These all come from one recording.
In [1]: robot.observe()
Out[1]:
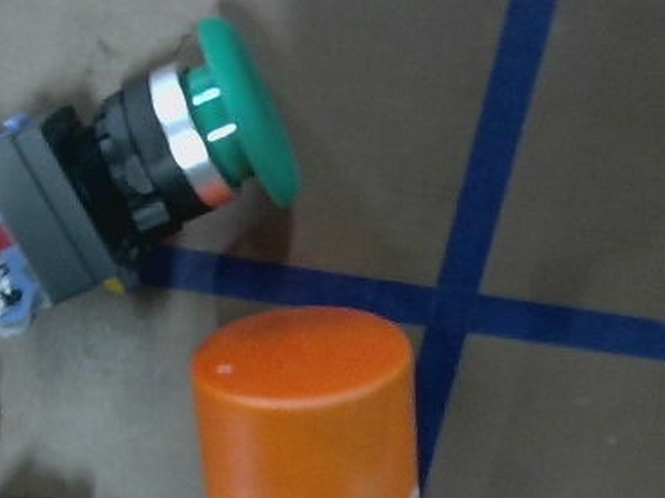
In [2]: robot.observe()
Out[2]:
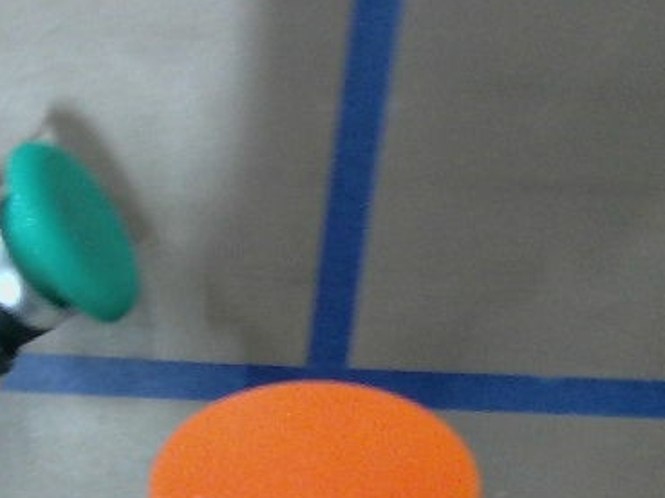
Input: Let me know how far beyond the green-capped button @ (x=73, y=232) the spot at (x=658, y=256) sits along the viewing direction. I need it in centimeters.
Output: by 5.1cm
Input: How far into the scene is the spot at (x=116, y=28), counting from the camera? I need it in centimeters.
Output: 17.0cm or so.
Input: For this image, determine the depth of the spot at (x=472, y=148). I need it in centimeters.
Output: The depth is 18.7cm.
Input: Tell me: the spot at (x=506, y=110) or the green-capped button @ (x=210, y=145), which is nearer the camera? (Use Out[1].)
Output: It looks like the green-capped button @ (x=210, y=145) is nearer.
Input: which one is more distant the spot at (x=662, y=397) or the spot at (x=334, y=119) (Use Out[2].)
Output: The spot at (x=662, y=397) lies farther out.
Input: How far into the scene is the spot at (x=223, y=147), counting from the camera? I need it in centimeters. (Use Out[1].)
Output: Close to 14.3cm.
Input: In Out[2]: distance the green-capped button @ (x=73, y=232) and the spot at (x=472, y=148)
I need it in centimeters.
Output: I'd say 8.8cm.
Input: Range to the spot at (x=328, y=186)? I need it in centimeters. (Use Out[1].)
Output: 18.6cm or so.
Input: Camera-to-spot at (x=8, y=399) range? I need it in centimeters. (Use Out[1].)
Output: The spot at (x=8, y=399) sits about 19.4cm away.
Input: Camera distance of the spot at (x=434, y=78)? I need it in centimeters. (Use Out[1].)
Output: Roughly 18.1cm from the viewpoint.
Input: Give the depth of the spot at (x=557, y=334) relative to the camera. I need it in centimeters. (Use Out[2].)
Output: Maybe 20.3cm.
